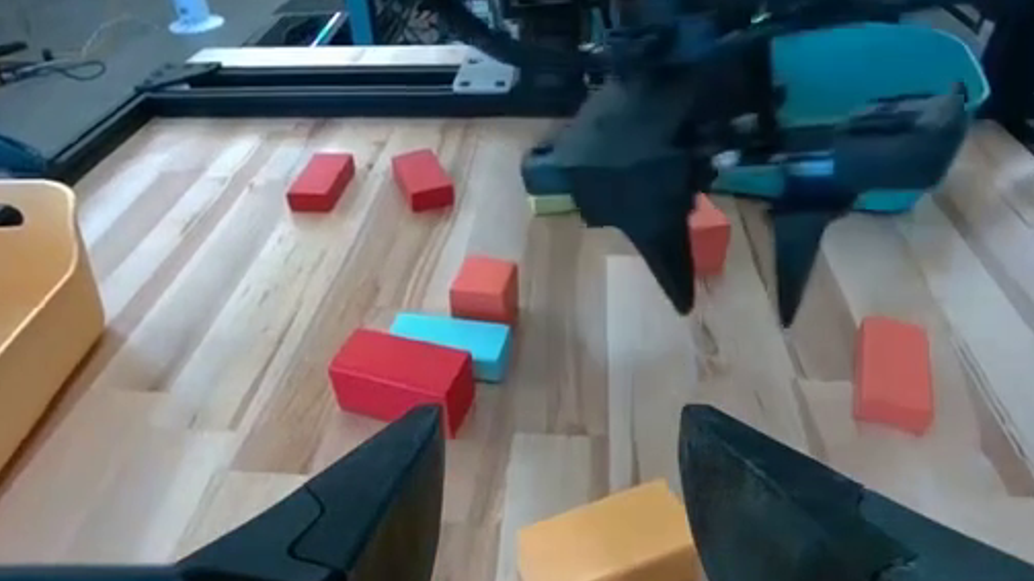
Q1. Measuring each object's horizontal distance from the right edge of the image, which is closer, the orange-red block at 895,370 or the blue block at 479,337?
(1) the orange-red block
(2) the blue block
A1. 1

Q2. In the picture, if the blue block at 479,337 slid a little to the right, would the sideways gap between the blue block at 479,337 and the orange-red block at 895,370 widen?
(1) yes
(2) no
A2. 2

